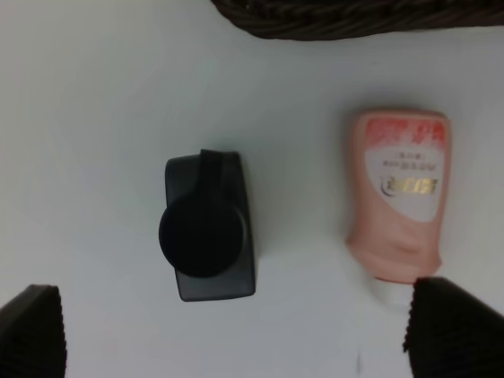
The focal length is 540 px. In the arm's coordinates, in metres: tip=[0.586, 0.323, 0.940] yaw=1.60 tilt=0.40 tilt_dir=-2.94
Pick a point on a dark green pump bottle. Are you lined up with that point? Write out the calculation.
Dark green pump bottle: at (208, 229)
Where the gripper would land: (245, 246)
Offset right in the picture ≈ -0.013 m
Offset up in the picture ≈ 0.007 m
Picture right, in the arm's axes = (cos(yaw), sin(yaw)) = (cos(1.60), sin(1.60)) = (-0.029, 1.000)
Picture up, in the arm's axes = (-sin(yaw), cos(yaw)) = (-1.000, -0.029)
Move = offset right × picture right + offset up × picture up = -0.013 × (-0.029, 1.000) + 0.007 × (-1.000, -0.029) = (-0.007, -0.013) m
New position = tip + move = (0.586, 0.323) + (-0.007, -0.013) = (0.579, 0.310) m
Distance to move = √((-0.007)² + (-0.013)²) = 0.015 m
Lined up (within 0.02 m)? 0.015 < 0.02, so yes
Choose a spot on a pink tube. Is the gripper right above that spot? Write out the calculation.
Pink tube: at (398, 190)
Where the gripper would land: (245, 246)
Offset right in the picture ≈ 0.080 m
Offset up in the picture ≈ 0.015 m
Picture right, in the arm's axes = (cos(yaw), sin(yaw)) = (cos(1.60), sin(1.60)) = (-0.029, 1.000)
Picture up, in the arm's axes = (-sin(yaw), cos(yaw)) = (-1.000, -0.029)
Move = offset right × picture right + offset up × picture up = 0.080 × (-0.029, 1.000) + 0.015 × (-1.000, -0.029) = (-0.017, 0.080) m
New position = tip + move = (0.586, 0.323) + (-0.017, 0.080) = (0.569, 0.403) m
Distance to move = √((-0.017)² + 0.080²) = 0.082 m
Lined up (within 0.02 m)? 0.082 ≥ 0.02, so no
